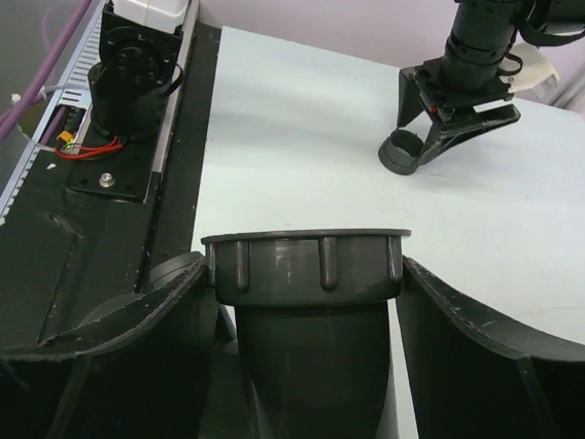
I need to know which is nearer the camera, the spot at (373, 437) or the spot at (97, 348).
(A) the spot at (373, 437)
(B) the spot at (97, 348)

B

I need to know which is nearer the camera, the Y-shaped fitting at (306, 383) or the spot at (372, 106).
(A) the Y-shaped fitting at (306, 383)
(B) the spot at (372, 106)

A

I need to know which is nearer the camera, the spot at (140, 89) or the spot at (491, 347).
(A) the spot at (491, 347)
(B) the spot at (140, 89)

A

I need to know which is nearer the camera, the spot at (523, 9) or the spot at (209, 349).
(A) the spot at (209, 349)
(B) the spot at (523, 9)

A

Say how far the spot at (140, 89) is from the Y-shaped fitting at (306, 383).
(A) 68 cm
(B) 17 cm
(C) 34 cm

C

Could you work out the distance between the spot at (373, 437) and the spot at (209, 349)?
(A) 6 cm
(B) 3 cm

A

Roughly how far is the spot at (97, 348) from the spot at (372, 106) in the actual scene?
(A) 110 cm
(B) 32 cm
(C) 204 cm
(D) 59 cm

D

